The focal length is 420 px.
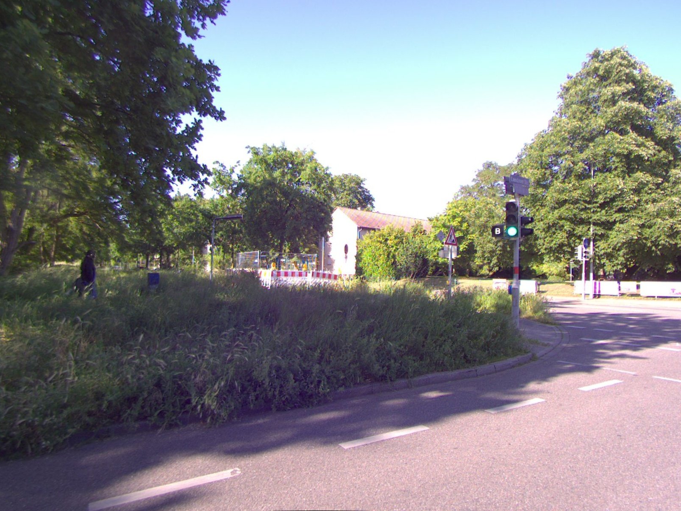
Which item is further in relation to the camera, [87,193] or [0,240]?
[87,193]

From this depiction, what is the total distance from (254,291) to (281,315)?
49.3 inches

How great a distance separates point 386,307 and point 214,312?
9.77ft

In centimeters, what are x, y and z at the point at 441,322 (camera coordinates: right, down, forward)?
(168, 109, 714)

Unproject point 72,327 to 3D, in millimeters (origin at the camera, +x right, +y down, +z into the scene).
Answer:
(-3582, 926, 5442)

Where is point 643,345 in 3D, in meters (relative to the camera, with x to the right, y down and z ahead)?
(6.14, 1.77, 8.80)

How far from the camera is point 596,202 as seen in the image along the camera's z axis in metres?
29.3

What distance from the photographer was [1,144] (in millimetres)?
6904

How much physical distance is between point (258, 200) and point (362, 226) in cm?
2713

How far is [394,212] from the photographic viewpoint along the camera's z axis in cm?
6829

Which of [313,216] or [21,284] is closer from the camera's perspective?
[21,284]

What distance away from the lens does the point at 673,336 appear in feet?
33.0

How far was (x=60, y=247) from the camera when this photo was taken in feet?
152

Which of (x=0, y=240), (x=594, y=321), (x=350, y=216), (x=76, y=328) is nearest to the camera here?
(x=76, y=328)

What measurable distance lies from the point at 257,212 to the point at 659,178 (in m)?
28.1

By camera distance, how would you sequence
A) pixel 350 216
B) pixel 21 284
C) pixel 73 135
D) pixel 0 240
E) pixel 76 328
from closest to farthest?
1. pixel 76 328
2. pixel 73 135
3. pixel 21 284
4. pixel 0 240
5. pixel 350 216

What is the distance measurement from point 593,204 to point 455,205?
1461 centimetres

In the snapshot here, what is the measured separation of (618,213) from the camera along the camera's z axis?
89.1 ft

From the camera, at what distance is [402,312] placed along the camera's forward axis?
7020 mm

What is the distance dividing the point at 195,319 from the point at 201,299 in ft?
1.20

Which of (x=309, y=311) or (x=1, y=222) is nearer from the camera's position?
(x=309, y=311)

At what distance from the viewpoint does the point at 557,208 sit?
2863 centimetres

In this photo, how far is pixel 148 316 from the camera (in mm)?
6797
